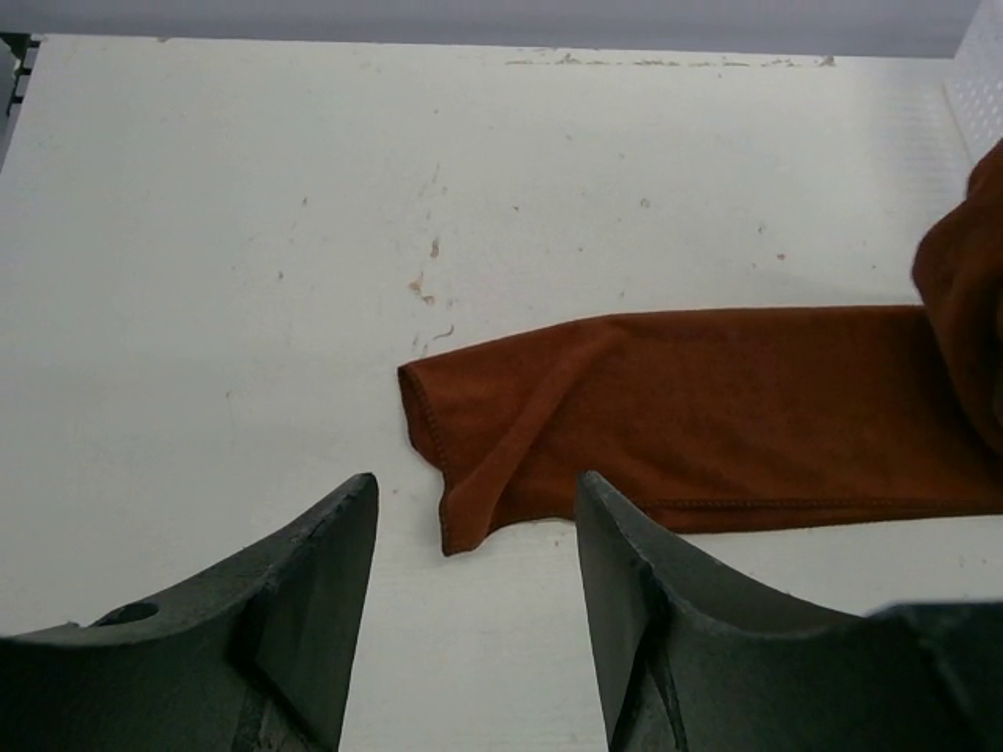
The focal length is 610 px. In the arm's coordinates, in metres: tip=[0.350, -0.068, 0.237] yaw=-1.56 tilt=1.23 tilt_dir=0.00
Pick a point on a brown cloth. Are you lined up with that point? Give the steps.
Brown cloth: pixel (760, 419)
Where the gripper would land if lowered vertically: (474, 569)
Gap right in the picture: about 0.184 m
Gap up in the picture: about 0.095 m
Picture right, in the arm's axes = (cos(yaw), sin(yaw)) = (cos(-1.56), sin(-1.56)) = (0.011, -1.000)
Picture up, in the arm's axes = (-sin(yaw), cos(yaw)) = (1.000, 0.011)
Move = gap right * picture right + gap up * picture up = 0.184 * (0.011, -1.000) + 0.095 * (1.000, 0.011) = (0.097, -0.183) m
Target = tip + move = (0.350, -0.068) + (0.097, -0.183) = (0.447, -0.251) m
Length of the move = sqrt(0.097^2 + (-0.183)^2) = 0.207 m
Lined up (within 0.02 m)? 0.207 >= 0.02, so no
